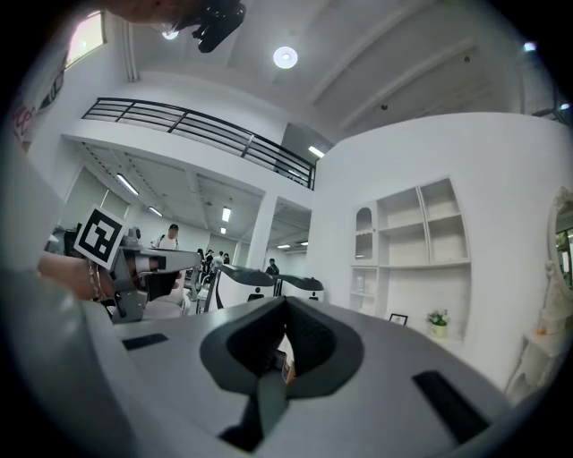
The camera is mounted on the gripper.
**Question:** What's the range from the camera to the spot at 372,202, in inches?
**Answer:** Maybe 47.7 inches.

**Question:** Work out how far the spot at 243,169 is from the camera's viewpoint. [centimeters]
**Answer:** Depth: 207.8 centimeters.

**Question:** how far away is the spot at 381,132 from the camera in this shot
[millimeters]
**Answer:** Around 1512 millimeters.

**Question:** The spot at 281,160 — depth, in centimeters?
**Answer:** That's 280.3 centimeters.

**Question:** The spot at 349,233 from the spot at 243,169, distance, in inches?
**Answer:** About 75.7 inches.

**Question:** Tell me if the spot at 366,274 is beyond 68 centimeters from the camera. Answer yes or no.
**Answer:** Yes.

